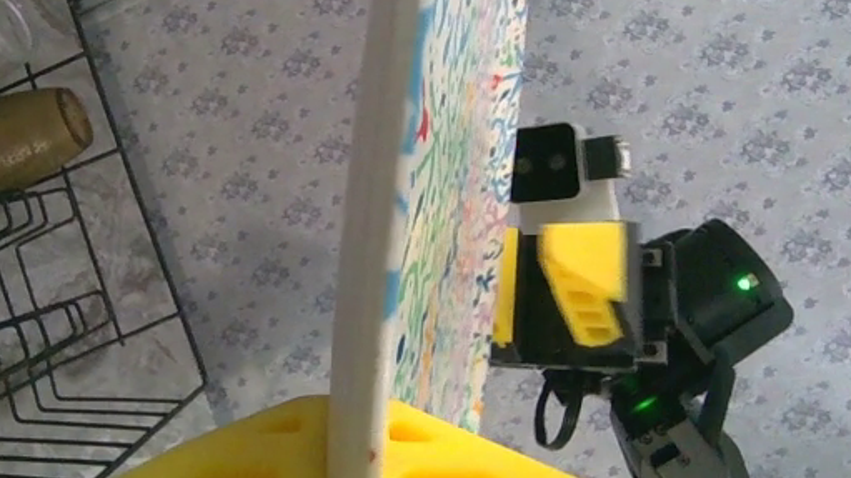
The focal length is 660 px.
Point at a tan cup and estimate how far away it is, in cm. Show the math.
Position in the image: (14, 139)
Endpoints: (8, 93), (38, 181)
Span in the image = sqrt((38 - 8)^2 + (181 - 93)^2) = 93 px
Real span ≈ 6.9 cm
Depth = focal length * real span / span in the image = 660 * 6.9 / 93 = 49.0 cm
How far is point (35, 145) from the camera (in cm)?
47.6
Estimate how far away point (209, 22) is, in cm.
84.3
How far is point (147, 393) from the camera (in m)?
0.643
